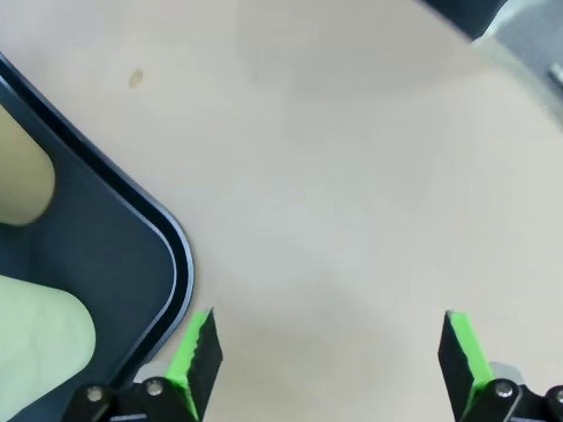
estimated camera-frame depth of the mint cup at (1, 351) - 13.1 centimetres
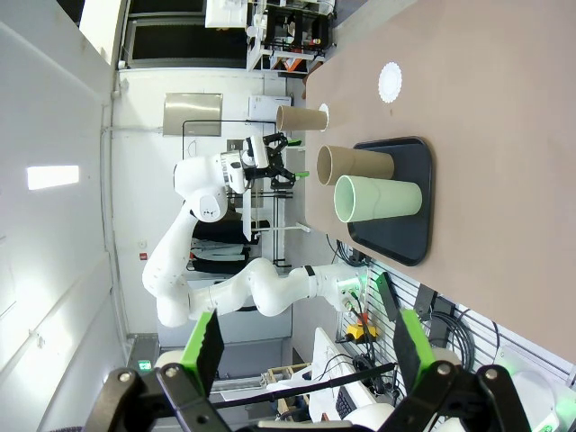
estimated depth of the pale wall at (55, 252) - 245.9 centimetres
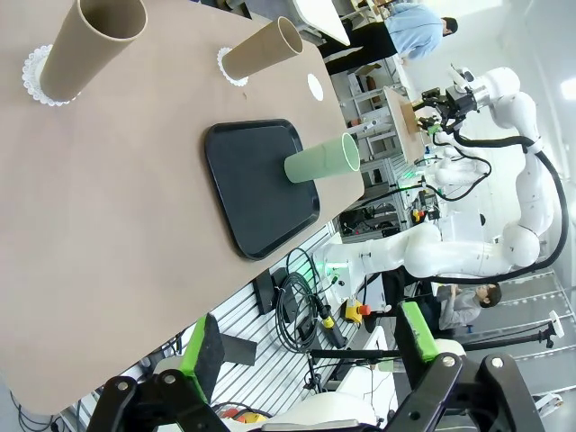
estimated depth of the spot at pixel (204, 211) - 52.9 centimetres
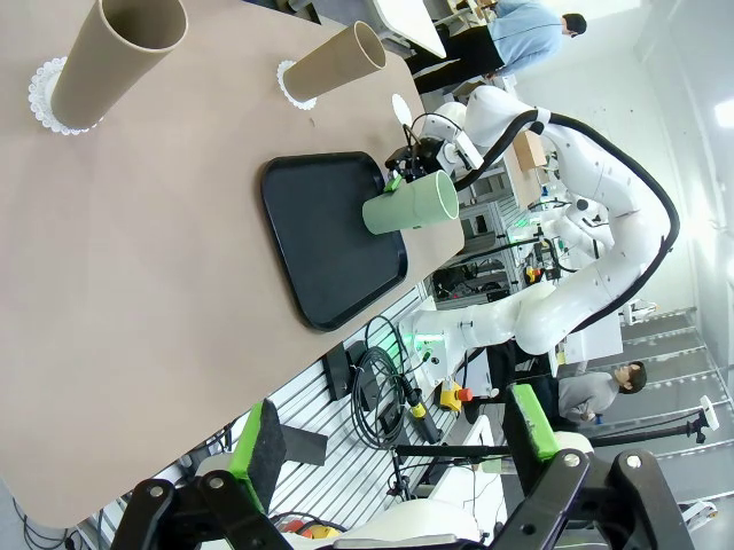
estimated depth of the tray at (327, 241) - 65.2 centimetres
